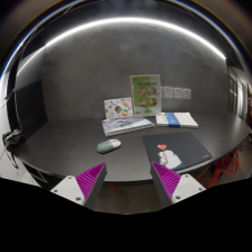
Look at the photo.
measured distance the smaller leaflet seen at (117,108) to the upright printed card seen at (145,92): 24 centimeters
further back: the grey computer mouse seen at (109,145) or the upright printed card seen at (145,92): the upright printed card
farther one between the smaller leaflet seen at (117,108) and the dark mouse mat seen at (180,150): the smaller leaflet
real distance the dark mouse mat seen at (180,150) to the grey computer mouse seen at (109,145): 31 centimeters
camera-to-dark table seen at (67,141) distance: 49 centimeters
